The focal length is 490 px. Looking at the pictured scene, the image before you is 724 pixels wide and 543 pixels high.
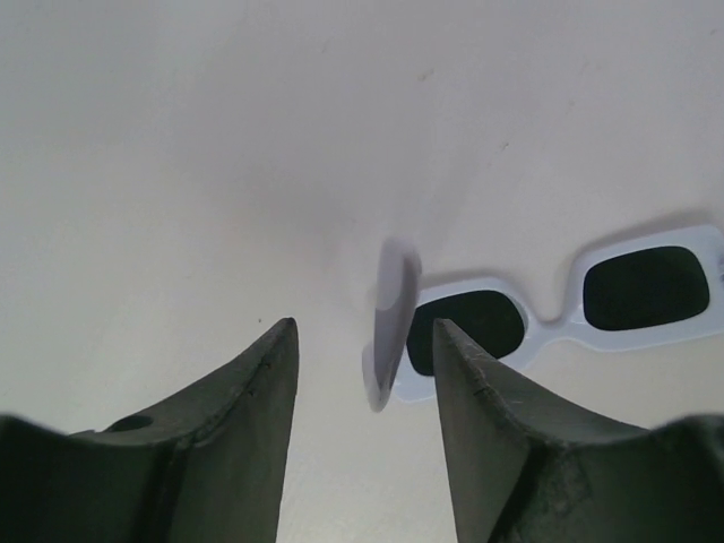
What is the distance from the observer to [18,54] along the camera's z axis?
0.802 ft

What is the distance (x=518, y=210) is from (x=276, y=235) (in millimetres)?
109

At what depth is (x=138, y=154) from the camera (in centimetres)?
23.4

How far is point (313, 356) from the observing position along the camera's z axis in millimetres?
220

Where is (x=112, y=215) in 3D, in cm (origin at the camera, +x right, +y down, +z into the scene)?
(-11.9, -2.7, 23.4)

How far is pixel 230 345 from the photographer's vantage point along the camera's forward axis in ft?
0.735

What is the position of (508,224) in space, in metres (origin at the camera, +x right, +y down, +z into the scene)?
(0.065, -0.021, 0.214)

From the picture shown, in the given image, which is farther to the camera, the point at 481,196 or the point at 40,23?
the point at 40,23

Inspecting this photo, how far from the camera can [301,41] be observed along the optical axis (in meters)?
0.229

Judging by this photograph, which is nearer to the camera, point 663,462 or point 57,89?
point 663,462

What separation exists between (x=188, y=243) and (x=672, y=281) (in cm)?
21.5

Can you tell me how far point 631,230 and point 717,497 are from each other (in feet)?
0.662

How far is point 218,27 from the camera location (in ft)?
0.768

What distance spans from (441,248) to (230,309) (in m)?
0.100

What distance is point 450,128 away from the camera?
0.720ft

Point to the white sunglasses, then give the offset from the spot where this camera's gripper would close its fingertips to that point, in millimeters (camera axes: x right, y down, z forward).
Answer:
(644,289), offset (119, -11, 55)

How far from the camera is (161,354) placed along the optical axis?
22.7cm

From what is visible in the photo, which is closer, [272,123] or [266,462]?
[266,462]
